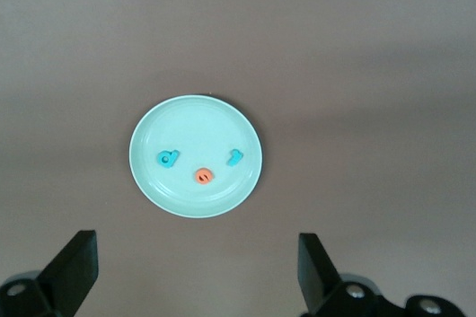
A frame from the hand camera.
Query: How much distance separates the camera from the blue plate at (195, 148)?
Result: Around 52.6 cm.
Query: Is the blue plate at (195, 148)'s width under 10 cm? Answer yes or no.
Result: No
